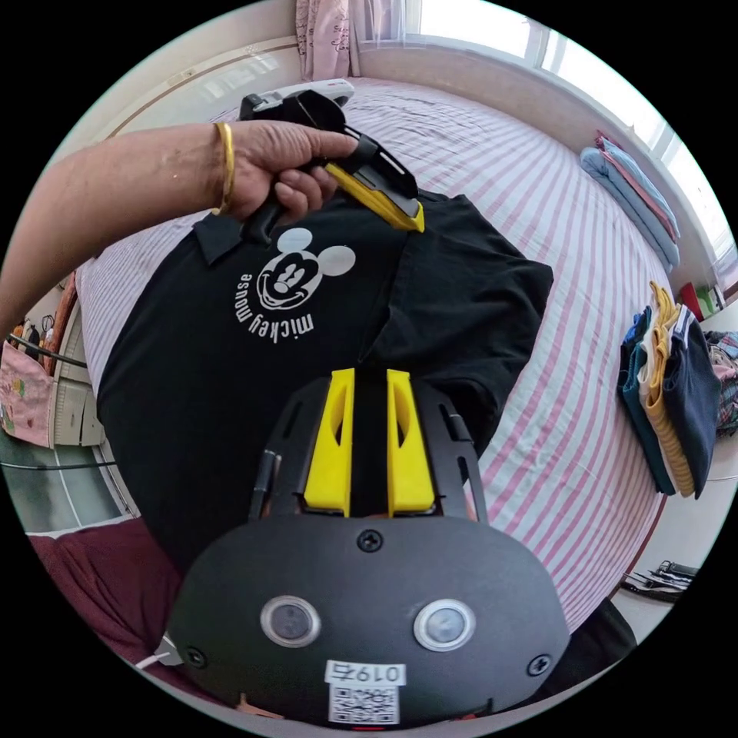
* **point (192, 257) z-depth:** 21.1 cm
* **camera depth of point (415, 212):** 15.8 cm
* **point (194, 330) depth (from camera):** 18.9 cm
* **point (470, 270) depth from viewpoint:** 19.3 cm
* **point (326, 370) depth estimate:** 17.6 cm
* **camera depth of point (539, 398):** 16.8 cm
* **point (253, 420) distance from lens:** 17.0 cm
